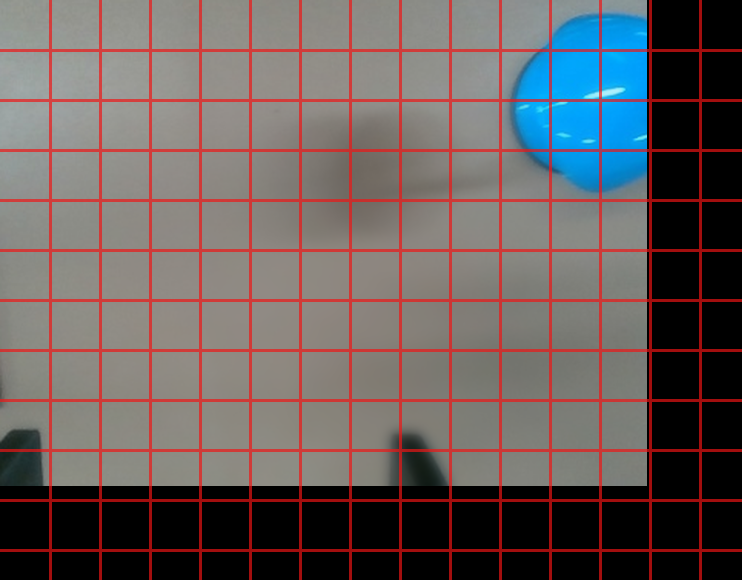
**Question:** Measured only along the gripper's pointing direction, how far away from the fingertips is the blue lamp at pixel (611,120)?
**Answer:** 21.8 centimeters.

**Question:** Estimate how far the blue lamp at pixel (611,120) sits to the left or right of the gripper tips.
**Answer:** Right 23.3 centimeters.

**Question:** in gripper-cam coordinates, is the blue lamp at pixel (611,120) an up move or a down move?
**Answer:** Up.

